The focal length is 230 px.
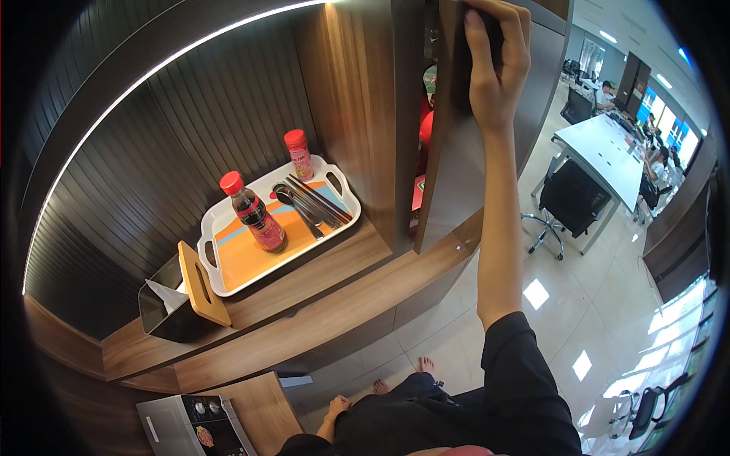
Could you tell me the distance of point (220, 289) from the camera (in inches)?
15.63

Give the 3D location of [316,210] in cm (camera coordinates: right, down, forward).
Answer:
(-11.7, -3.6, 50.8)

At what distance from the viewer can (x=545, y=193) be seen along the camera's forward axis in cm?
138.8

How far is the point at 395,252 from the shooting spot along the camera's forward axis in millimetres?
440

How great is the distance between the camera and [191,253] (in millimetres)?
386

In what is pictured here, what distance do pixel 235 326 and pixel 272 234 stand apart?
20.4cm

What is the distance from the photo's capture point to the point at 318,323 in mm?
771

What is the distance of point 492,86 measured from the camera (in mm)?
140

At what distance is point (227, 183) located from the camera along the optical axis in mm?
292

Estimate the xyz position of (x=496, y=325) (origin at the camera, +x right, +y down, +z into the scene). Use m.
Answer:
(0.172, 0.133, 0.260)

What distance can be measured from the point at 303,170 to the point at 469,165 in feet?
1.263

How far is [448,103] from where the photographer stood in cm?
18.6

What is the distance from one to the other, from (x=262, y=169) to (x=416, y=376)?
1.057m

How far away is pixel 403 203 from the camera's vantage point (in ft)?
1.110

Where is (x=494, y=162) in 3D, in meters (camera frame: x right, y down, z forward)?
(0.129, -0.067, 0.210)
